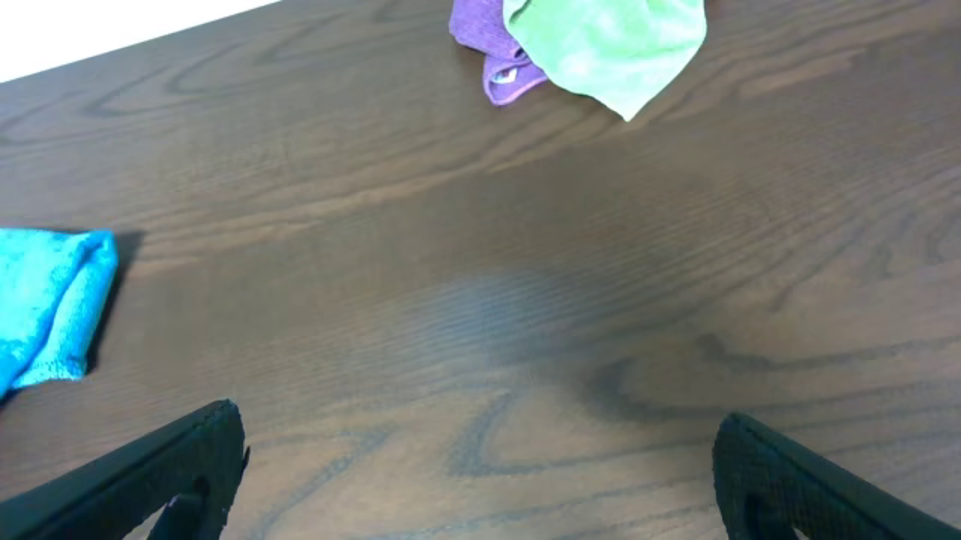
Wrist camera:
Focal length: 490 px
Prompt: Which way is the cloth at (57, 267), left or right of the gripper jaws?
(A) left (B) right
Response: A

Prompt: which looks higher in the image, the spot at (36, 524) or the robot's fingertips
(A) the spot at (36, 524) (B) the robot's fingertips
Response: B

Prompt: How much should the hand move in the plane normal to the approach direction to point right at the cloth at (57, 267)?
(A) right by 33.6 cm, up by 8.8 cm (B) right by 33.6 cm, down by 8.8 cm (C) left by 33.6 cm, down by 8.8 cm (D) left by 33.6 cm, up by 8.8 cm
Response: C

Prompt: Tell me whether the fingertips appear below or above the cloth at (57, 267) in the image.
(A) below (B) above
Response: A

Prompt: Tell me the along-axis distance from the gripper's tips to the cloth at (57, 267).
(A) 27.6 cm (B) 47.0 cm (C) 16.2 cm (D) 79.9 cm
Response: A

